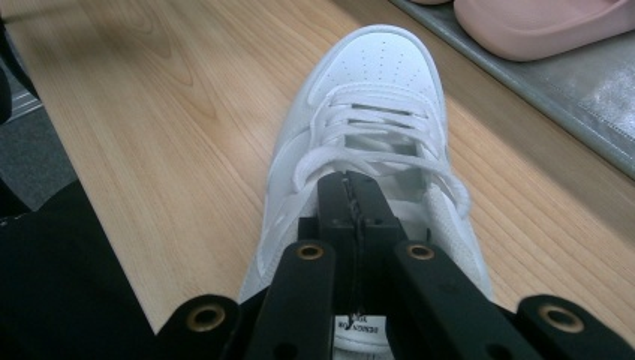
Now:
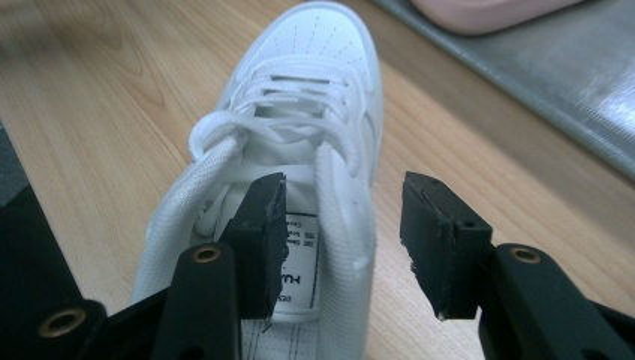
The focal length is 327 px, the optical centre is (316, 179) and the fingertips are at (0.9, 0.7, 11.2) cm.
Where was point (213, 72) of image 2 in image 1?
[263, 85]
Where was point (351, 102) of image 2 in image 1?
[434, 136]
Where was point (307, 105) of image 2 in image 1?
[393, 137]
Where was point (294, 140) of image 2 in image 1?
[389, 173]
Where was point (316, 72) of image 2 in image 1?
[397, 103]
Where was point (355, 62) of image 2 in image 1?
[426, 91]
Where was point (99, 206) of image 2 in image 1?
[156, 219]
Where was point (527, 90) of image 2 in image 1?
[578, 120]
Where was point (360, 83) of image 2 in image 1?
[436, 114]
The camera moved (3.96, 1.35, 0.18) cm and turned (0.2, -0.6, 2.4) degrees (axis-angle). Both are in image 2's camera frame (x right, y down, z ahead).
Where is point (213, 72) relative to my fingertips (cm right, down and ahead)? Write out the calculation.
Same point in image 1: (263, 85)
Lens distortion: small
Without the rotation = (263, 85) rotated by (-0.2, 0.6, -2.4) degrees = (263, 89)
Shift in x = 263 − 213 = 50 px
Pixels from centre = 263 − 316 = -53 px
Depth = (focal length × move right − pixels from centre × move ahead) ÷ shift = (327 × 3.96 − (-53) × 0.18) ÷ 50 = (1294.92 − (-9.54)) ÷ 50 = 1304.46 ÷ 50 = 26.1 cm
Right of the camera = (x − centre x) × depth ÷ focal length = (213 − 316) × 26.1 ÷ 327 = -8.2 cm
Down from the camera = (y − centre y) × depth ÷ focal length = (72 − 179) × 26.1 ÷ 327 = -8.5 cm
Offset = (right, down, depth) − fingertips = (-8.2, -8.5, 26.1) − (0.9, 0.7, 11.2) = (-9.1, -9.2, 14.9) cm
Between the fingers? no
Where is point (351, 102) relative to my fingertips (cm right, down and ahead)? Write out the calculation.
Same point in image 1: (434, 136)
Lens distortion: small
Without the rotation = (434, 136) rotated by (-0.2, 0.6, -2.4) degrees = (436, 132)
Shift in x = 436 − 351 = 85 px
Pixels from centre = 436 − 316 = 120 px
Depth = (focal length × move right − pixels from centre × move ahead) ÷ shift = (327 × 3.96 − 120 × 0.18) ÷ 85 = (1294.92 − 21.6) ÷ 85 = 1273.32 ÷ 85 = 15.0 cm
Right of the camera = (x − centre x) × depth ÷ focal length = (351 − 316) × 15.0 ÷ 327 = 1.6 cm
Down from the camera = (y − centre y) × depth ÷ focal length = (102 − 179) × 15.0 ÷ 327 = -3.5 cm
Offset = (right, down, depth) − fingertips = (1.6, -3.5, 15.0) − (0.9, 0.7, 11.2) = (0.7, -4.2, 3.8) cm
Between the fingers? no
